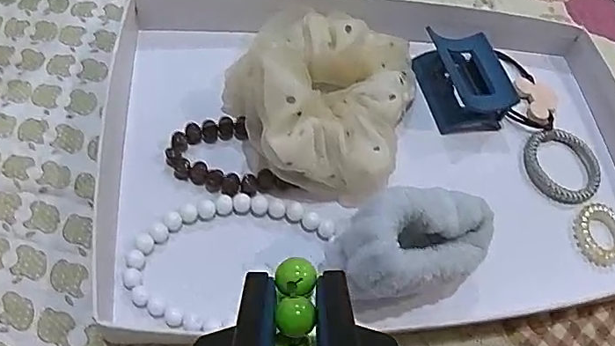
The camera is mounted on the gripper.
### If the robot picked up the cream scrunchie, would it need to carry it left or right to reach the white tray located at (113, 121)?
left

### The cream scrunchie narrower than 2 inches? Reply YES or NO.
NO.

